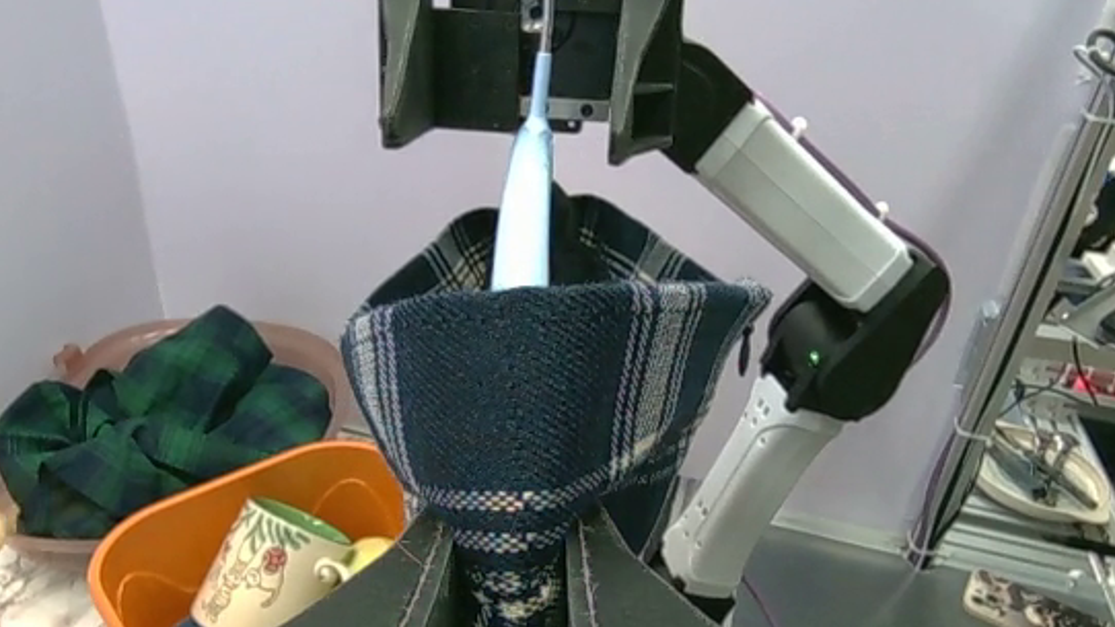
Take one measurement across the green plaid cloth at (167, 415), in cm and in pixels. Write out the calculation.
Actual size ≈ 30.5 cm
Opposite edges: (6, 488), (276, 366)
Size in pixels = √((276 − 6)² + (488 − 366)²) = 296 px
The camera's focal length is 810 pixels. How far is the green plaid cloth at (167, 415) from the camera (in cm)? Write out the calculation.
Distance = focal length × actual size / size in pixels = 810 × 30.5 / 296 = 83.5 cm
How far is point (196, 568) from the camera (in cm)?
72.9
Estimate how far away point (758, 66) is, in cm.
76.7
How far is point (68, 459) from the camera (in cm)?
78.3
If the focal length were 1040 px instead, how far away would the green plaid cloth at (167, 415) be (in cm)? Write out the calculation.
Distance = focal length × actual size / size in pixels = 1040 × 30.5 / 296 = 107.2 cm
